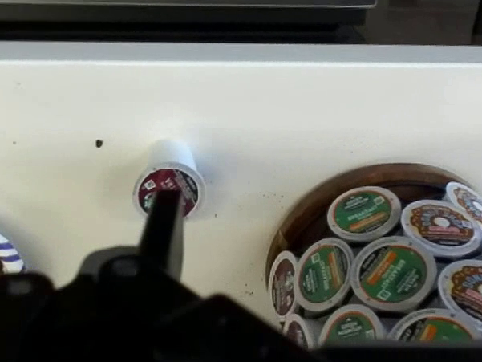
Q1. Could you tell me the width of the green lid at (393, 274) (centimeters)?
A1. My estimate is 4.9 centimeters.

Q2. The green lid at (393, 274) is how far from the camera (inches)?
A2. 13.6 inches or so.

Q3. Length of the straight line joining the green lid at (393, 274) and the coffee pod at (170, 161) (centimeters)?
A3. It comes to 15.4 centimeters.

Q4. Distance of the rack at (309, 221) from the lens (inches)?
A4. Maybe 17.3 inches.

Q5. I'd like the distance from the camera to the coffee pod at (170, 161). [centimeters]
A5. The camera is 38.1 centimeters from the coffee pod at (170, 161).

